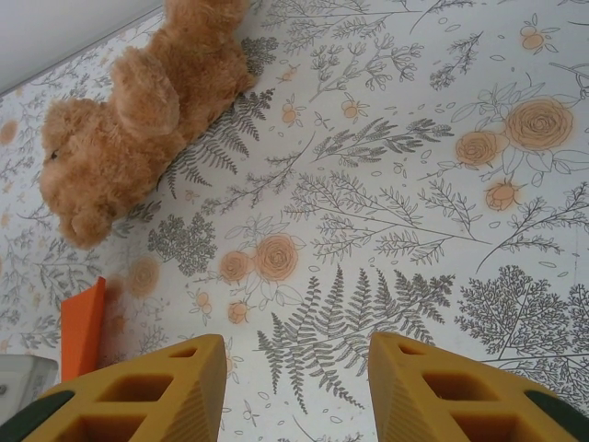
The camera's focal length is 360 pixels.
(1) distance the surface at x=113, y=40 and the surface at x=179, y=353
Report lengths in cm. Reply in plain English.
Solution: I get 51.4 centimetres.
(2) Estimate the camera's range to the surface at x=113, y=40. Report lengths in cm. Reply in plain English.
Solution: 46.9 centimetres from the camera.
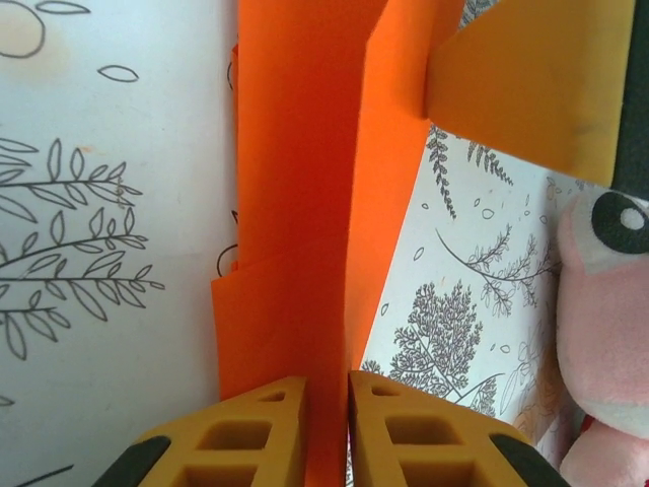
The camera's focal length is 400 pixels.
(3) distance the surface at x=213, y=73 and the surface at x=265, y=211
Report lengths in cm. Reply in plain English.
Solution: I get 2.9 centimetres.
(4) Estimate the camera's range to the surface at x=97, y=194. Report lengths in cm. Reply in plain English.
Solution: 6.7 centimetres from the camera.
